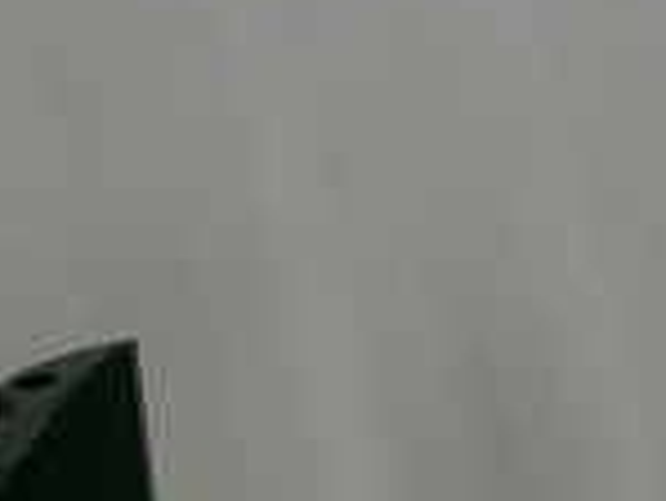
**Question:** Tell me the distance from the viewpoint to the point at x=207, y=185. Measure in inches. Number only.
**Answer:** 9.1

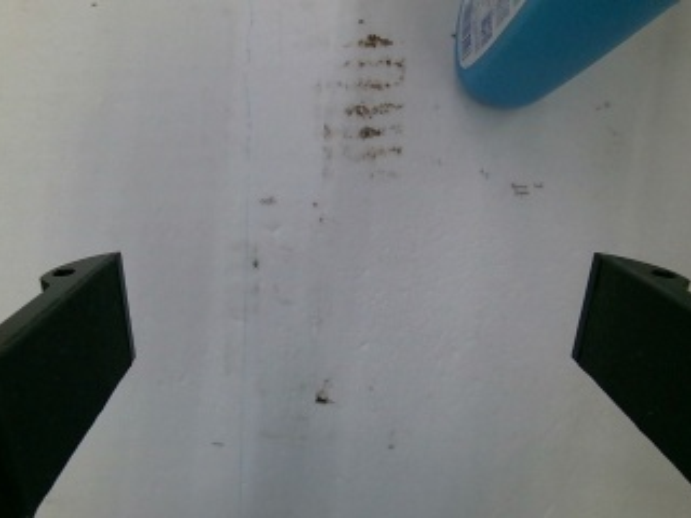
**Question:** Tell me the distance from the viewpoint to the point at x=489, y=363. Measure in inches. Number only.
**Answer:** 9.5

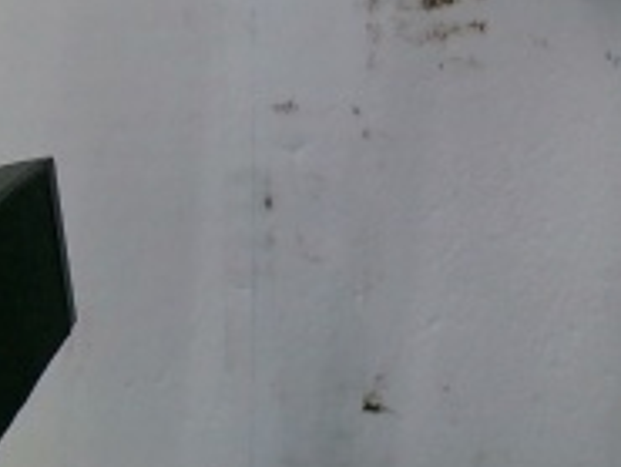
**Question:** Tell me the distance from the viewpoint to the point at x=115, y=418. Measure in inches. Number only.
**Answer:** 10.0

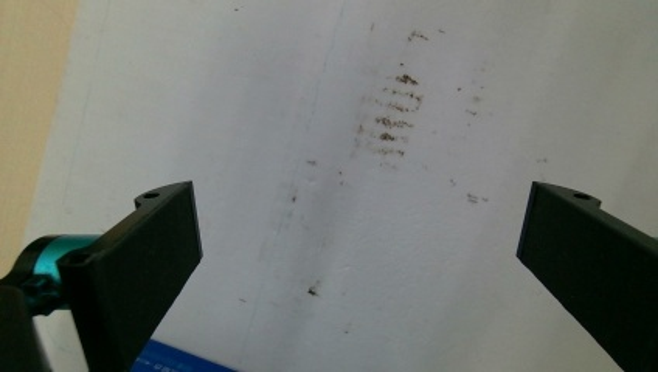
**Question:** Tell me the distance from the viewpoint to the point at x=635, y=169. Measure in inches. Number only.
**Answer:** 9.8

